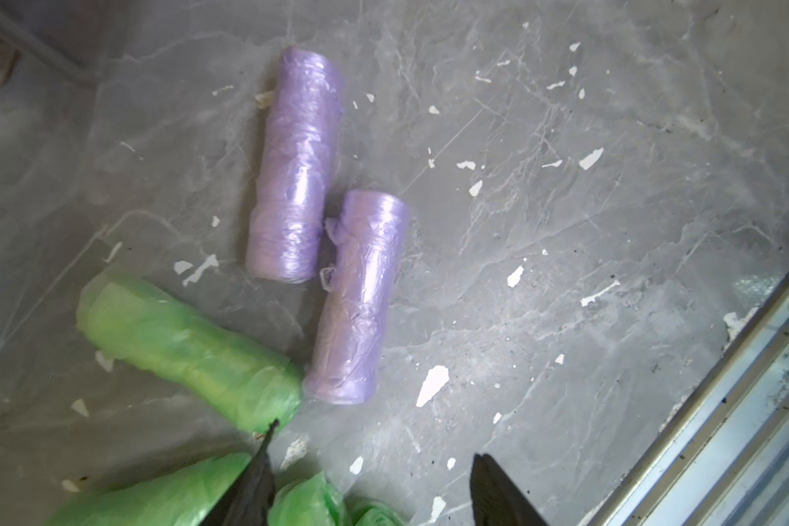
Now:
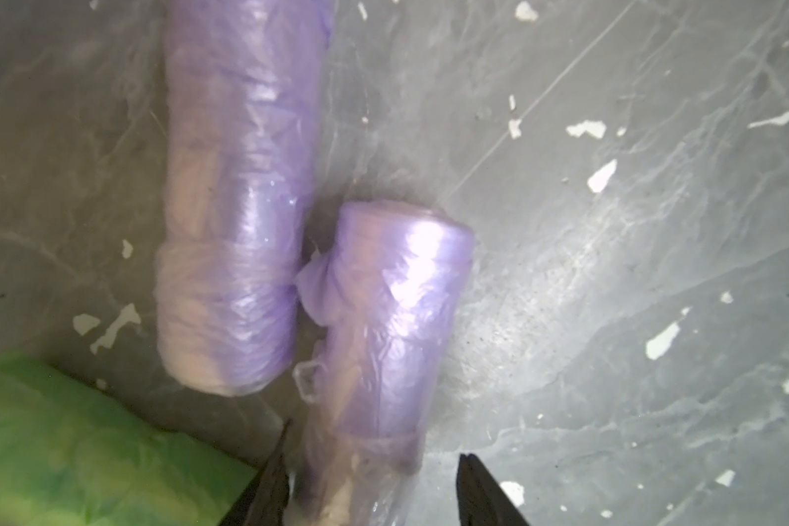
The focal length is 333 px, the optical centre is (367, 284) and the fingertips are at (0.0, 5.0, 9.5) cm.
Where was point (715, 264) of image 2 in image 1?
[536, 234]
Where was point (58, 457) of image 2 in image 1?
[177, 333]
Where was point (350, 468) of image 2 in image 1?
[349, 319]
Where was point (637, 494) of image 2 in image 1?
[513, 372]
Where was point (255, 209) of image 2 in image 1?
[307, 188]
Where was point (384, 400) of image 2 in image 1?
[367, 282]
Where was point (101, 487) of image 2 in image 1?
[200, 350]
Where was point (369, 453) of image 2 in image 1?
[359, 310]
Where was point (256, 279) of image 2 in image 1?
[305, 221]
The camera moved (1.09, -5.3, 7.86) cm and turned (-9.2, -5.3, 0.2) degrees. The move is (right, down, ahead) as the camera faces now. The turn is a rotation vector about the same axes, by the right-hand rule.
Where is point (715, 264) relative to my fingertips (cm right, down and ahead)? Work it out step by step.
In image 1: (536, 234)
Lens distortion: small
Corrected for the turn = (536, 234) rotated by (9.2, 5.3, -0.2) degrees = (584, 172)
Disparity in x = 584 - 715 = -131 px
Pixels from centre = 584 - 367 = 217 px
Depth = (focal length × move right - pixels from centre × move ahead) / disparity = (333 × 1.09 - 217 × 7.86) / (-131) = (362.97 - 1705.62) / (-131) = -1342.65 / (-131) = 10.2 cm
Right of the camera = (x - centre x) × depth / focal length = (715 - 367) × 10.2 / 333 = 10.7 cm
Down from the camera = (y - centre y) × depth / focal length = (264 - 284) × 10.2 / 333 = -0.6 cm
From the fingertips = (right, down, depth) - fingertips = (10.7, -0.6, 10.2) - (0.0, 5.0, 9.5) = (10.7, -5.6, 0.7) cm
Is that point where the fingertips would close? no
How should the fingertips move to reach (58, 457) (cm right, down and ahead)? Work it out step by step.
In image 1: (177, 333)
Lens distortion: small
Corrected for the turn = (177, 333) rotated by (9.2, 5.3, -0.2) degrees = (218, 279)
Disparity in y = 279 - 457 = -178 px
Pixels from centre = 279 - 284 = -5 px
Depth = (focal length × move down - pixels from centre × move ahead) / disparity = (333 × (-5.3) - (-5) × 7.86) / (-178) = (-1764.9 - (-39.3)) / (-178) = -1725.6 / (-178) = 9.7 cm
Right of the camera ≈ -9.0 cm
Down from the camera ≈ 4.7 cm
From the fingertips = (right, down, depth) - fingertips = (-9.0, 4.7, 9.7) - (0.0, 5.0, 9.5) = (-9.0, -0.3, 0.2) cm
Is that point where the fingertips would close? no
